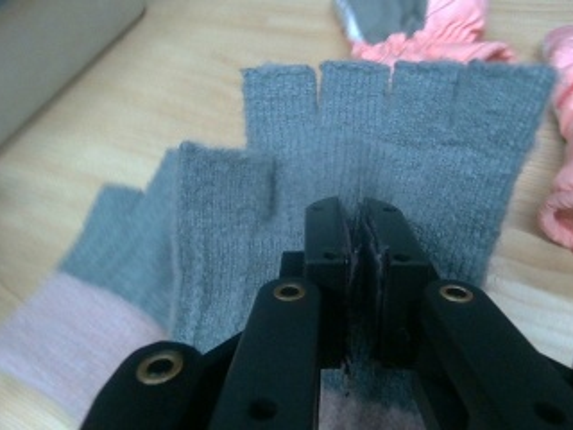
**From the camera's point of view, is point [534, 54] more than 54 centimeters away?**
No.

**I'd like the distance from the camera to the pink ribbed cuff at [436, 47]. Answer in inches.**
About 9.1 inches.

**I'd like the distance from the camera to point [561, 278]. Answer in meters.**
About 0.183 meters.

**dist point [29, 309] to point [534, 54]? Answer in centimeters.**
About 36.8 centimeters.

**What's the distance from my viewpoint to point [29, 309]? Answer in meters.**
About 0.224 meters.

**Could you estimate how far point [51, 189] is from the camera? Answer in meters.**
About 0.280 meters.

